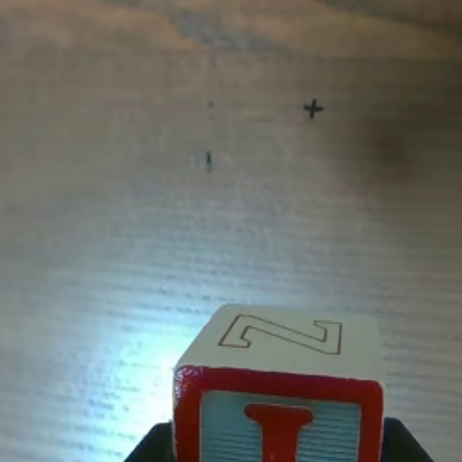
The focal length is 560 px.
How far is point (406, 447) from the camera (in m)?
0.079
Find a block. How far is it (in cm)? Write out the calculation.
Position in the image: (277, 379)
Edge pixels: (174, 424), (381, 440)
Span in the image = sqrt((381 - 174)^2 + (440 - 424)^2) = 208 px
Real span ≈ 3.0 cm
Distance from the camera = focal length * real span / span in the image = 560 * 3.0 / 208 = 8.1 cm
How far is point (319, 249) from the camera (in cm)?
18.4
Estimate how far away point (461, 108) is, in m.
0.172
